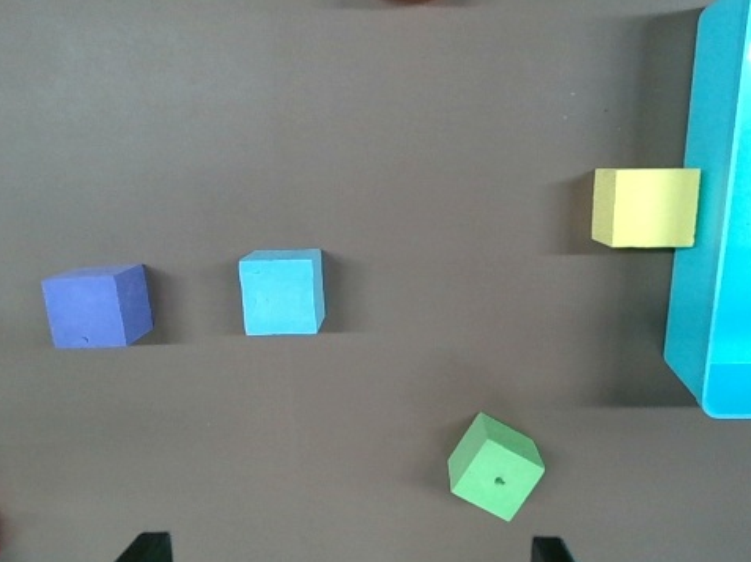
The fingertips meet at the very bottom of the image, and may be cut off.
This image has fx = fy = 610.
The along-axis distance from the fingertips to the blue block @ (98, 306) works out to thirty-four centimetres.
The TCP, moving up or down in the tool frame to center on the blue block @ (98, 306), needs to go four centimetres up.
I need to move sideways to line up with the blue block @ (98, 306), and the move is twenty-three centimetres left.
